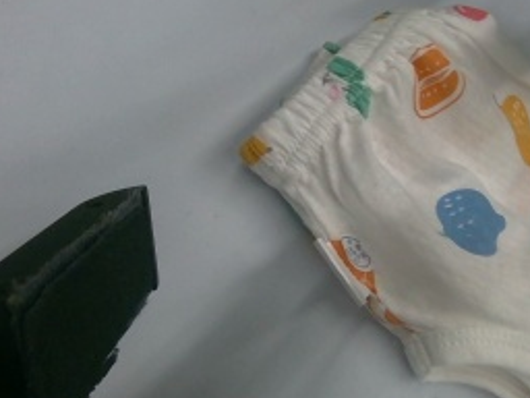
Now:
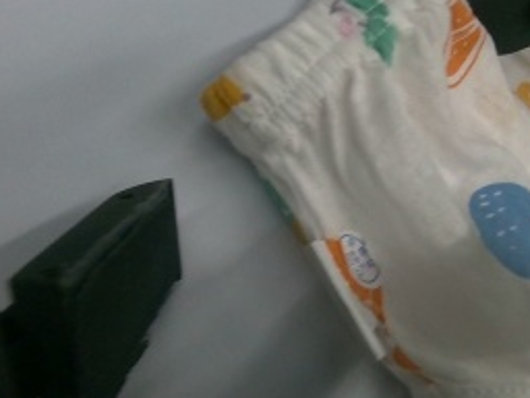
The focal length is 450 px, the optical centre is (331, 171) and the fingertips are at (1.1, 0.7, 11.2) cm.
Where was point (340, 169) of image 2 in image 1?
[336, 192]
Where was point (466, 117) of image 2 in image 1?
[436, 143]
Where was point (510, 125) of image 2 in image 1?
[478, 144]
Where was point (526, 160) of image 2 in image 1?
[488, 171]
